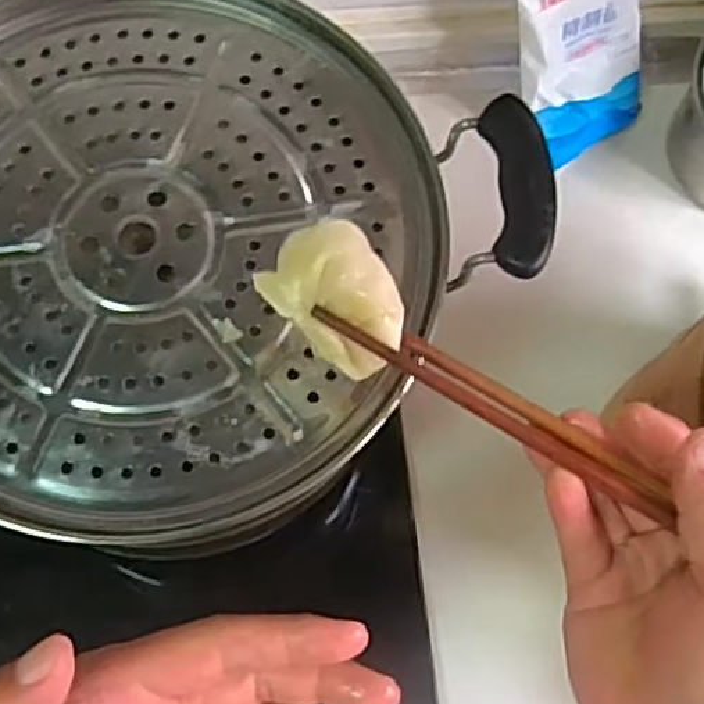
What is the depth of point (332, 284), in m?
0.334
